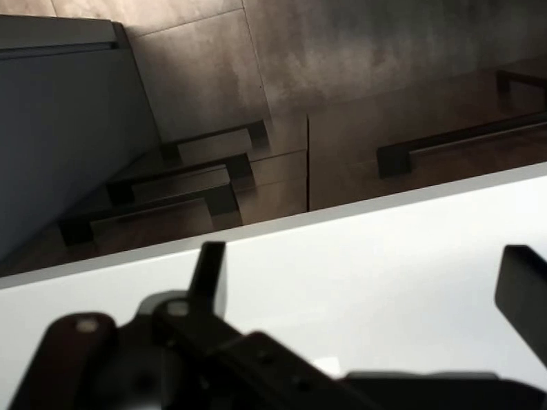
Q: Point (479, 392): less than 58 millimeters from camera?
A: no
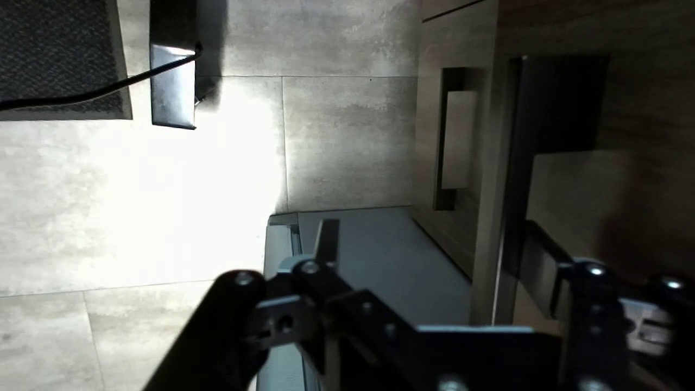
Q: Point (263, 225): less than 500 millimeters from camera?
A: no
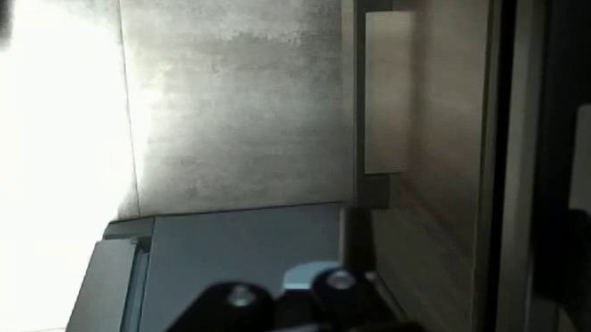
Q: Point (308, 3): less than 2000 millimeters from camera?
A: yes
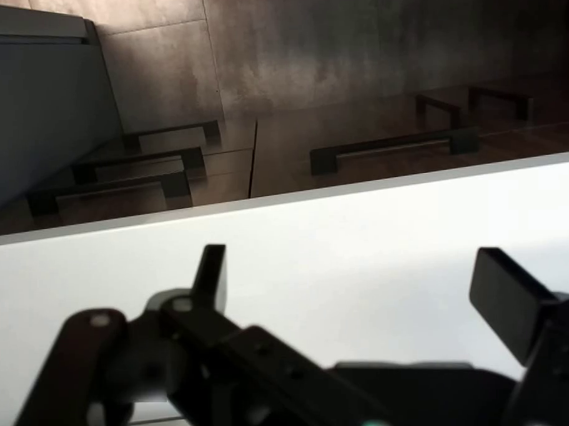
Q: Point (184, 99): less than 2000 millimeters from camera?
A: yes
